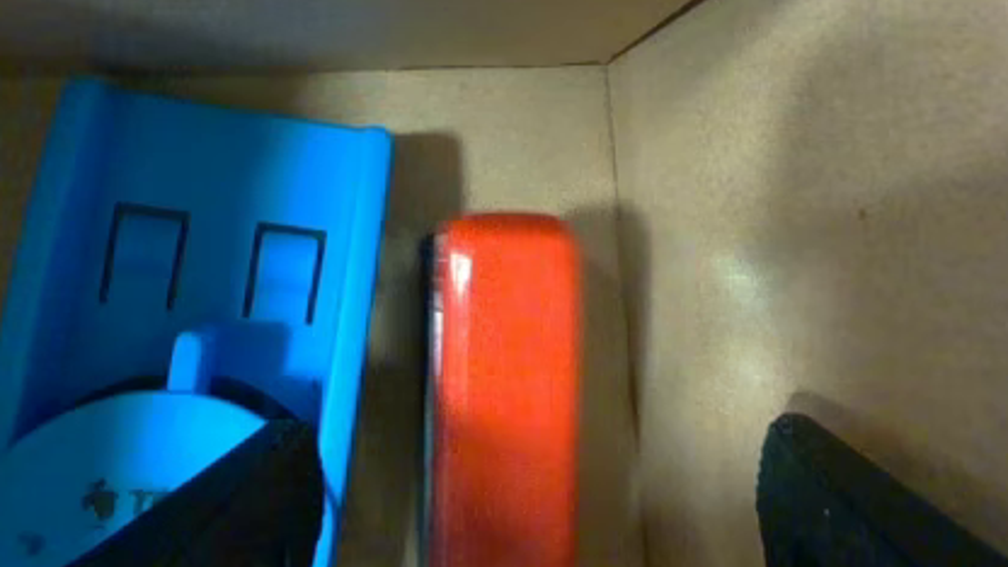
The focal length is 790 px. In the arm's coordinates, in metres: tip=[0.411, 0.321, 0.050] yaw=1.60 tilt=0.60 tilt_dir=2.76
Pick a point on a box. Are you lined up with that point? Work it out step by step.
Box: at (737, 42)
Where the gripper would land, going straight down: (502, 449)
Gap right in the picture ~ 0.030 m
Gap up in the picture ~ 0.056 m
Picture right, in the arm's axes = (cos(yaw), sin(yaw)) = (cos(1.60), sin(1.60)) = (-0.029, 1.000)
Picture up, in the arm's axes = (-sin(yaw), cos(yaw)) = (-1.000, -0.029)
Move = gap right * picture right + gap up * picture up = 0.030 * (-0.029, 1.000) + 0.056 * (-1.000, -0.029) = (-0.057, 0.028) m
Goal = tip + move = (0.411, 0.321) + (-0.057, 0.028) = (0.354, 0.349) m
Length of the move = sqrt((-0.057)**2 + 0.028**2) = 0.064 m
Lined up (within 0.02 m)? 0.064 >= 0.02, so no
